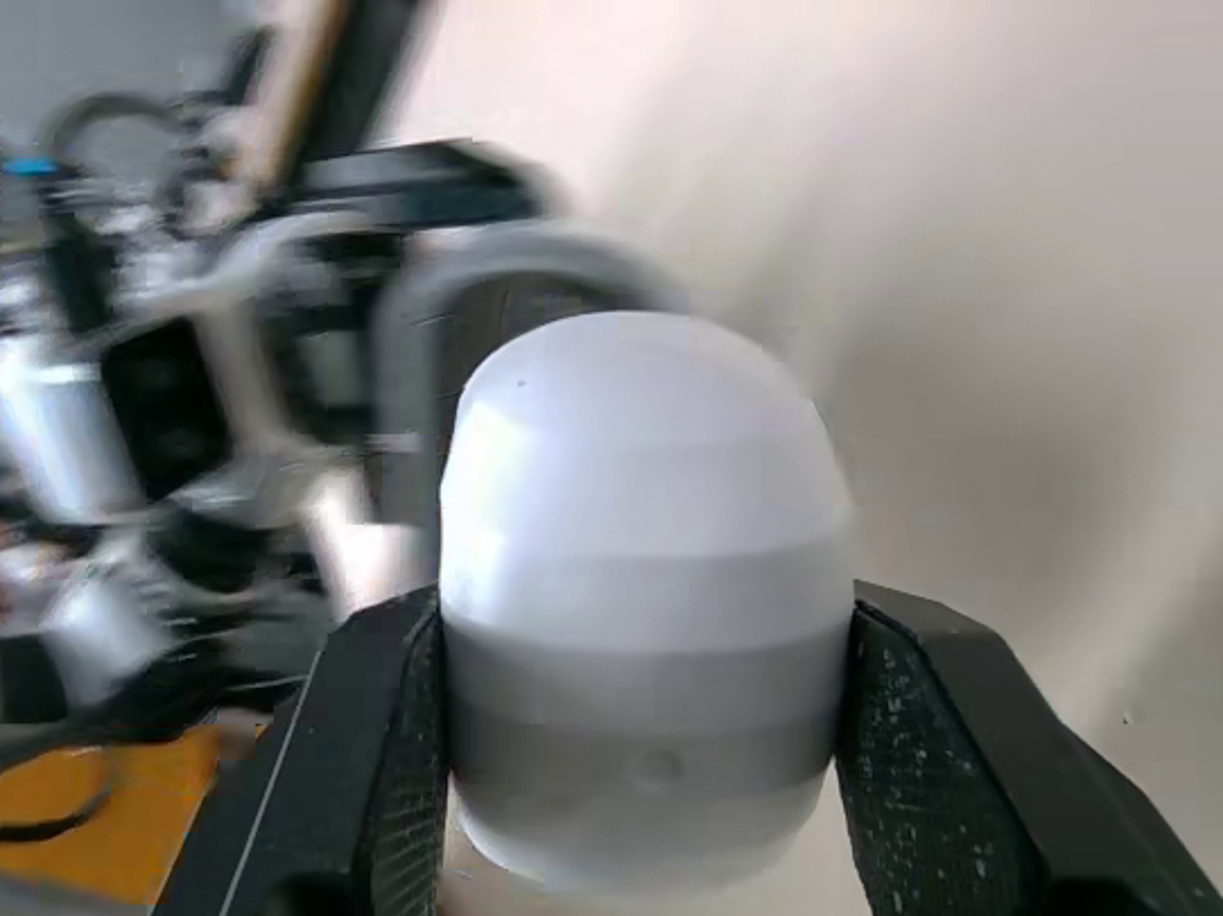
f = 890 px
[request] Is the lid seen at 634,589's width under 3.6 inches? Reply YES or NO.
[reply] YES
[request] I'm curious how long the lid seen at 634,589 is. Measure in inches.
[reply] 2.3 inches
[request] What's the z-distance of the lid seen at 634,589 from the camera, in inches?
[reply] 3.0 inches
